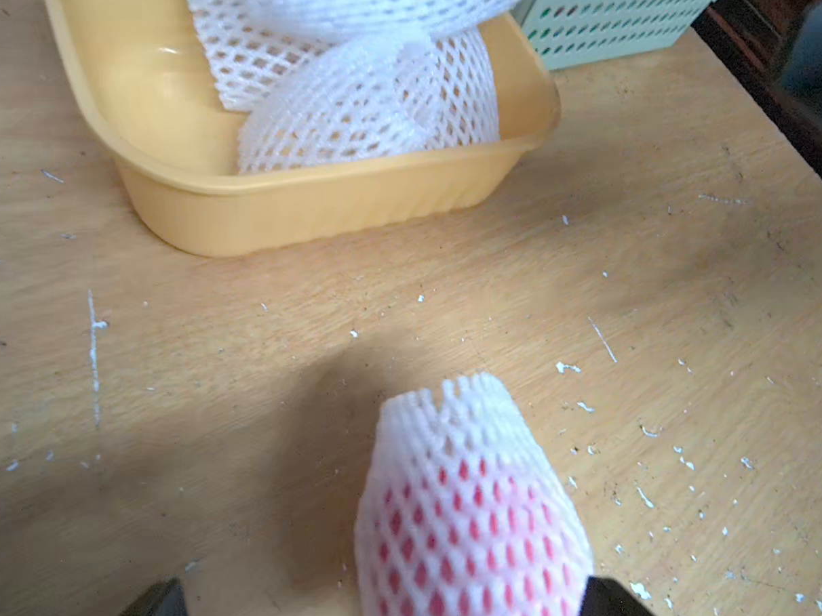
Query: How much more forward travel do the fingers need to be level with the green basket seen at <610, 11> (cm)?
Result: 36.3cm
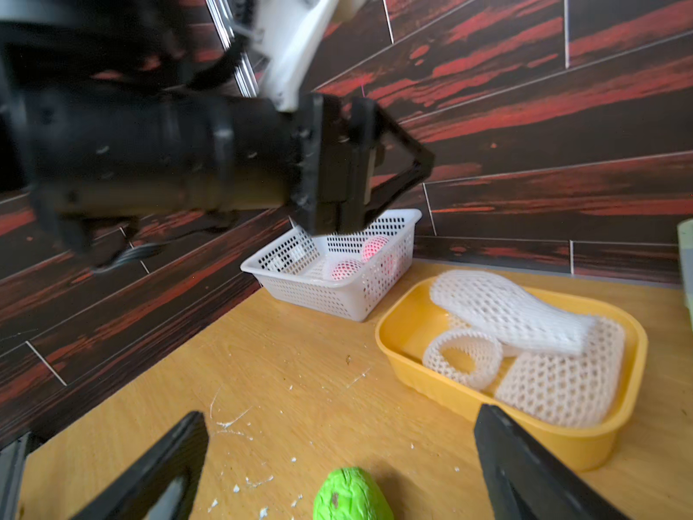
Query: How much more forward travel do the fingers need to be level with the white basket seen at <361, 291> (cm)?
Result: 34.1cm
